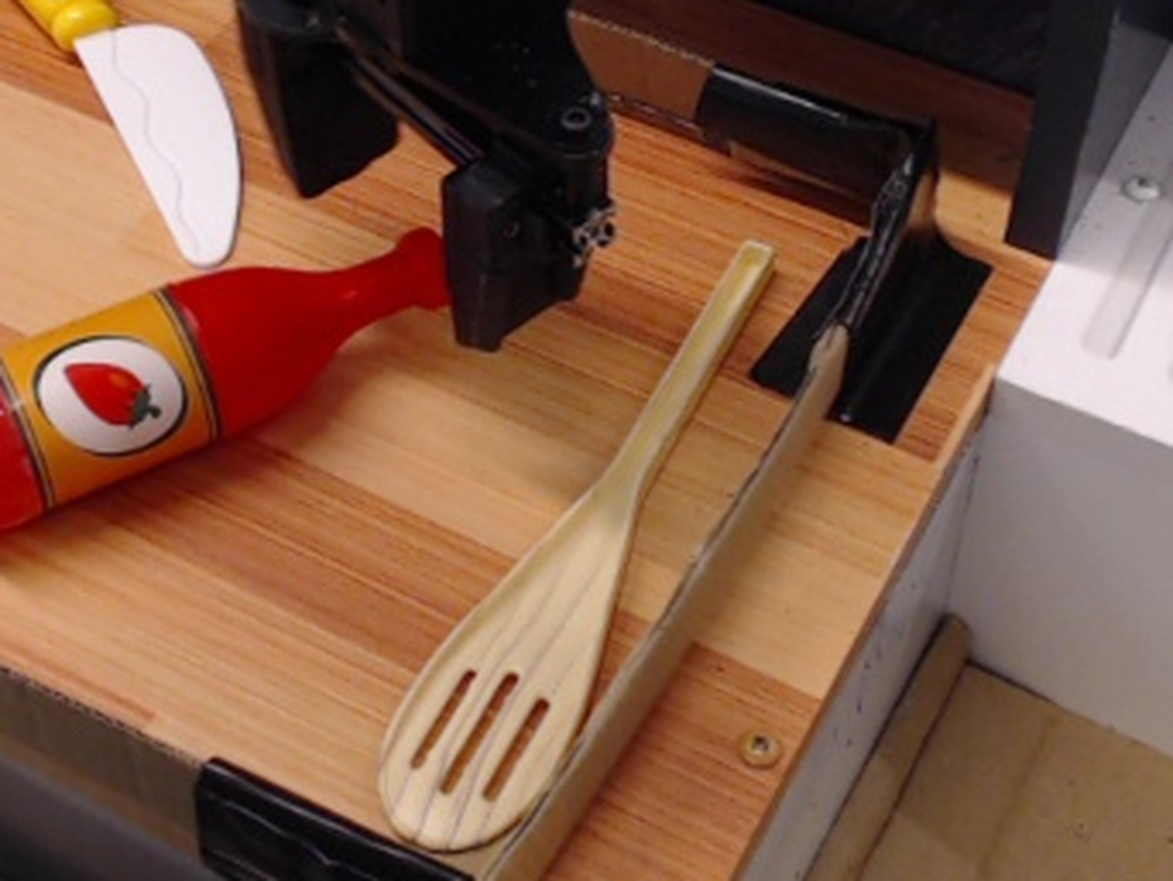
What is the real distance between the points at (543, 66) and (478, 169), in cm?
2.2
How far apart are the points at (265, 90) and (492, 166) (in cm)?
6.7
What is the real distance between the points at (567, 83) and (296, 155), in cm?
8.4
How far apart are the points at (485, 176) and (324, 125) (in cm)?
6.8
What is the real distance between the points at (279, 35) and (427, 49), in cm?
4.5
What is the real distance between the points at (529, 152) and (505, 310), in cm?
3.7
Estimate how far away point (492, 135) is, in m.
0.376
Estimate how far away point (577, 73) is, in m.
0.360
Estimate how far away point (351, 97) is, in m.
0.424
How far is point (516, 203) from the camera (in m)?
0.363
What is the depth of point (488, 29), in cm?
36.8
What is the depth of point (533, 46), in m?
0.365
